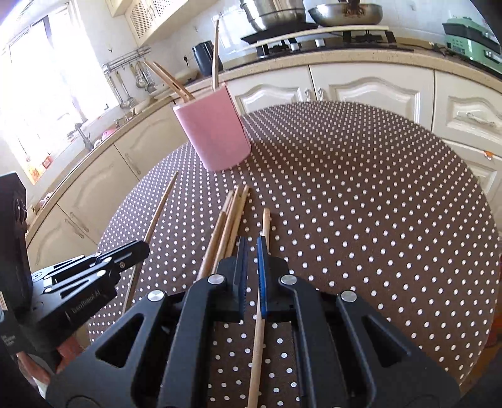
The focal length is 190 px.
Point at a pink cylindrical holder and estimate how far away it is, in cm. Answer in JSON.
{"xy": [210, 120], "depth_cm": 23.0}
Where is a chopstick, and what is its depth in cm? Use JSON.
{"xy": [260, 323], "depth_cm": 11.4}
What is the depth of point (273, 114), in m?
0.378
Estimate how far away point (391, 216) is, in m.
0.137
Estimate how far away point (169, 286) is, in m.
0.161
